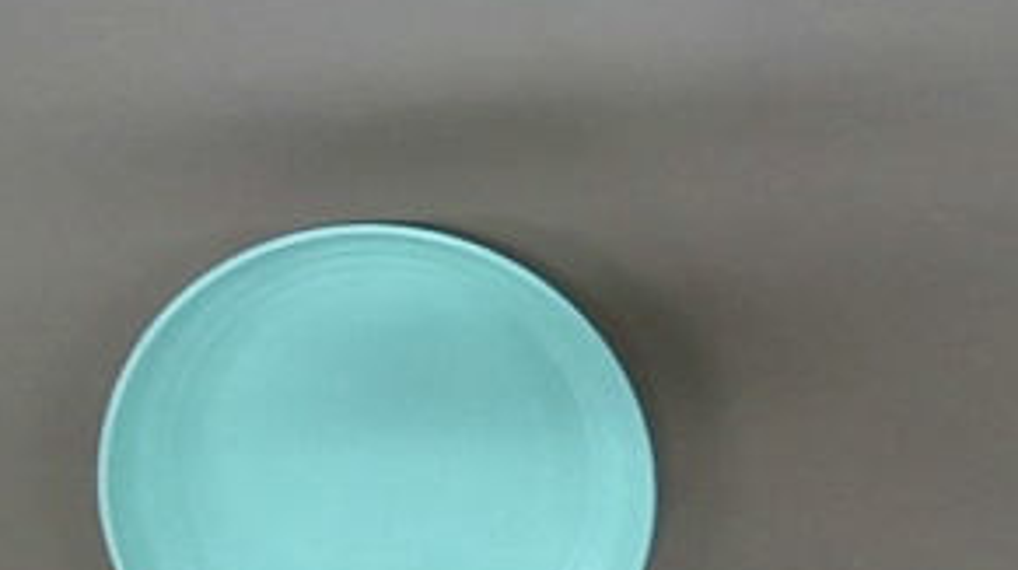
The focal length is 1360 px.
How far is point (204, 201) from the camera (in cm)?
49.1
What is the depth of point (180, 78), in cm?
48.4
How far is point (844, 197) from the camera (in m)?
0.483
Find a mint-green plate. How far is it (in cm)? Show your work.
Position in the image: (376, 452)
Endpoints: (103, 486), (652, 486)
Size in the image = 652 − 103 = 549 px
Real size ≈ 19.6 cm
Distance from the camera = focal length × real size ÷ size in the image = 1360 × 19.6 ÷ 549 = 48.6 cm
